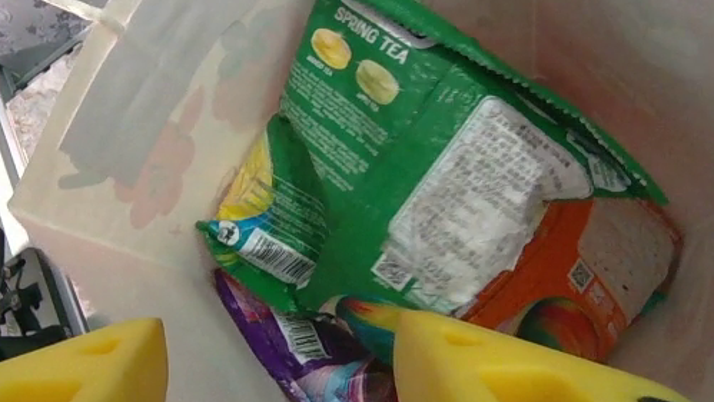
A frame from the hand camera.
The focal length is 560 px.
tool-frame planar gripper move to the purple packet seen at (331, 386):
Right 2 cm; down 12 cm
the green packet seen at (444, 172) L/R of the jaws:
Right
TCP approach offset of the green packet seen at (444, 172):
9 cm
